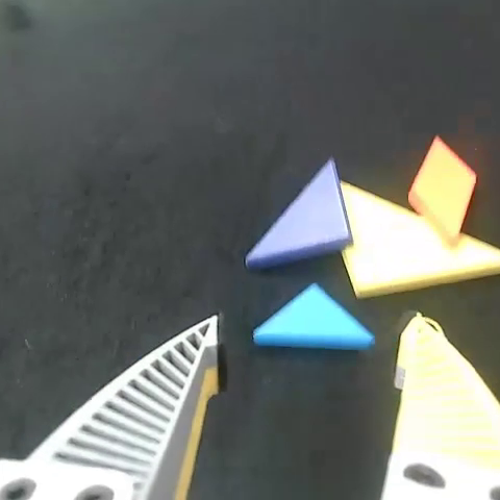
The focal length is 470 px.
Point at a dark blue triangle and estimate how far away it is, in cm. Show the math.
Pixel: (306, 221)
Edges: (285, 208), (336, 252)
Size in the image = sqrt((336 - 285)^2 + (252 - 208)^2) = 67 px
True size: about 3.1 cm
Depth = focal length * true size / size in the image = 470 * 3.1 / 67 = 21.7 cm
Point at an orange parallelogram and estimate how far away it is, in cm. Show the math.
Pixel: (444, 186)
Edges: (415, 176), (469, 203)
Size in the image = sqrt((469 - 415)^2 + (203 - 176)^2) = 60 px
True size: about 2.7 cm
Depth = focal length * true size / size in the image = 470 * 2.7 / 60 = 21.1 cm
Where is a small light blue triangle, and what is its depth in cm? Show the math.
Pixel: (310, 330)
Edges: (313, 347), (315, 284)
Size in the image = sqrt((315 - 313)^2 + (347 - 284)^2) = 63 px
True size: about 2.6 cm
Depth = focal length * true size / size in the image = 470 * 2.6 / 63 = 19.4 cm
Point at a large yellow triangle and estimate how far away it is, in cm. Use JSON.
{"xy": [404, 256], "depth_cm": 20.5}
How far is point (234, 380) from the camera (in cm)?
18.8
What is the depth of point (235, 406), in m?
0.18
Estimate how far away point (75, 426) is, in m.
0.09
